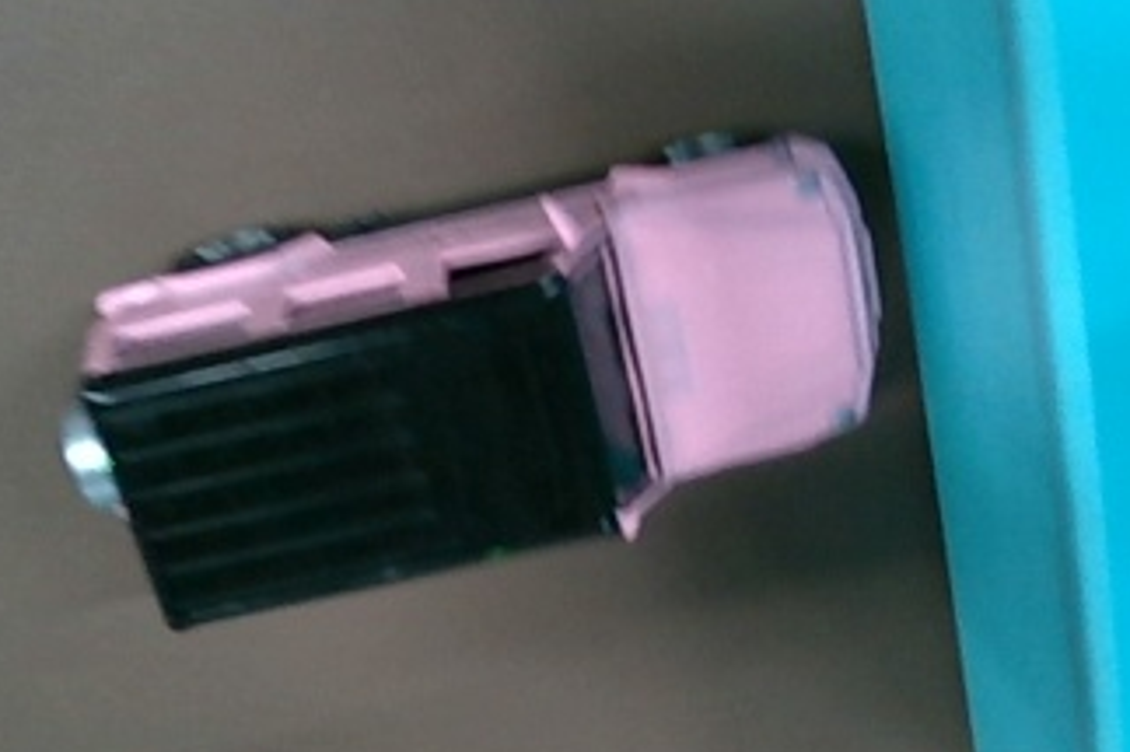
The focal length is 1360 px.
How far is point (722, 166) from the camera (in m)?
0.213
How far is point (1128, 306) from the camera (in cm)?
24.7
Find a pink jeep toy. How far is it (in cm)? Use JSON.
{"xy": [316, 410], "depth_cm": 20.0}
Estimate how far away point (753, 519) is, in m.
0.259
